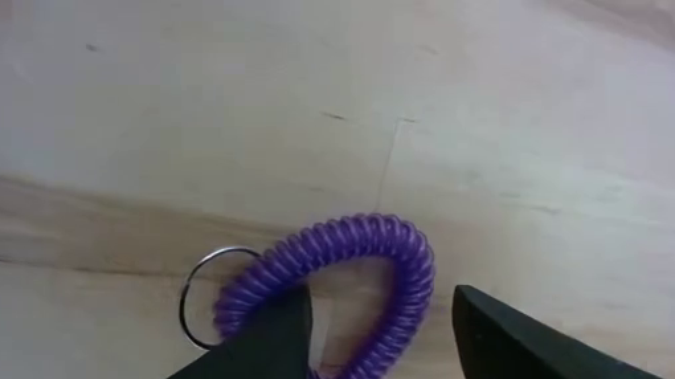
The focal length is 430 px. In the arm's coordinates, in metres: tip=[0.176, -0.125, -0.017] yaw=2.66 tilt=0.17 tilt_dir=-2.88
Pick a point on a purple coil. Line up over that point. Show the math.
Purple coil: at (351, 298)
Going straight down, the gripper lands at: (390, 309)
Error right in the picture ~ -0.011 m
Error up in the picture ~ 0.006 m
Picture right, in the arm's axes = (cos(yaw), sin(yaw)) = (cos(2.66), sin(2.66)) = (-0.886, 0.463)
Picture up, in the arm's axes = (-sin(yaw), cos(yaw)) = (-0.463, -0.886)
Move = error right * picture right + error up * picture up = -0.011 * (-0.886, 0.463) + 0.006 * (-0.463, -0.886) = (0.007, -0.010) m
New position = tip + move = (0.176, -0.125) + (0.007, -0.010) = (0.183, -0.135) m
Distance to move = sqrt(0.007**2 + (-0.010)**2) = 0.012 m
Lined up before the move (within 0.02 m)? 0.012 < 0.02, so yes
